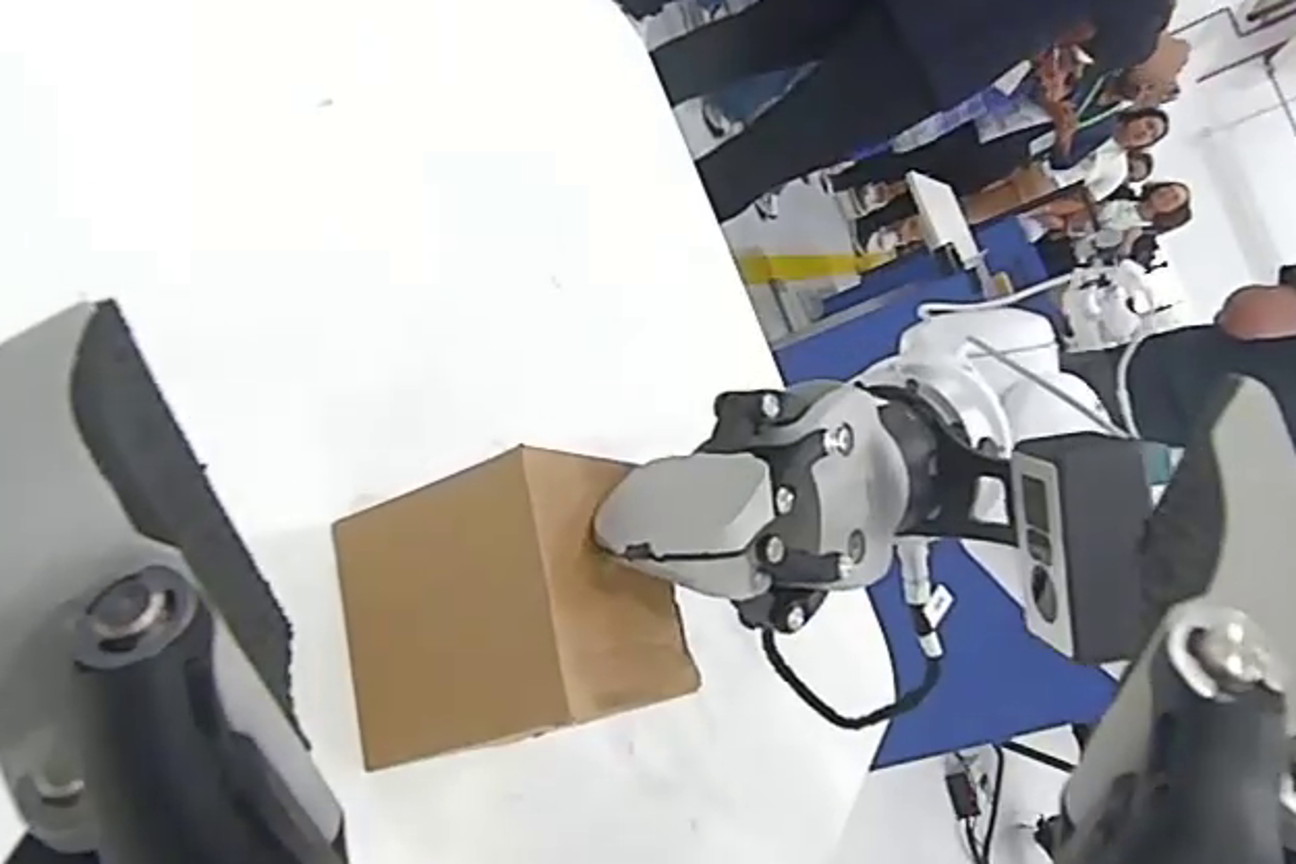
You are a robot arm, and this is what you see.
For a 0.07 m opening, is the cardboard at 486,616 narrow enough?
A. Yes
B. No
B
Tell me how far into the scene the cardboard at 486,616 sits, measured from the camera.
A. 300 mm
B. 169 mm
A
